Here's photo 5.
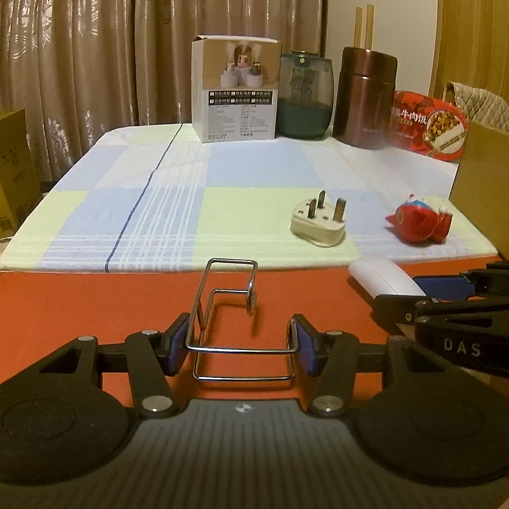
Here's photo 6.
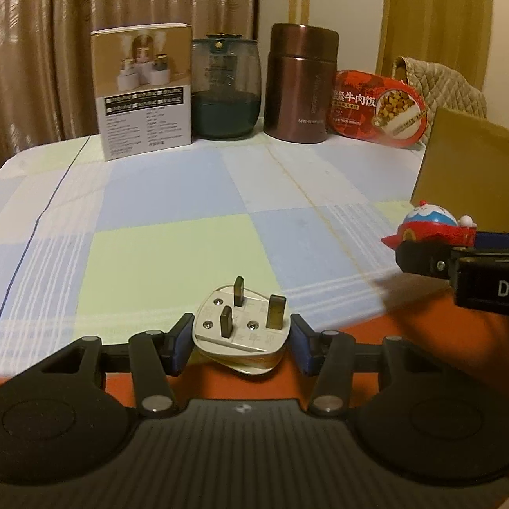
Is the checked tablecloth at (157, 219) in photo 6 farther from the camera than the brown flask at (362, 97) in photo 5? No.
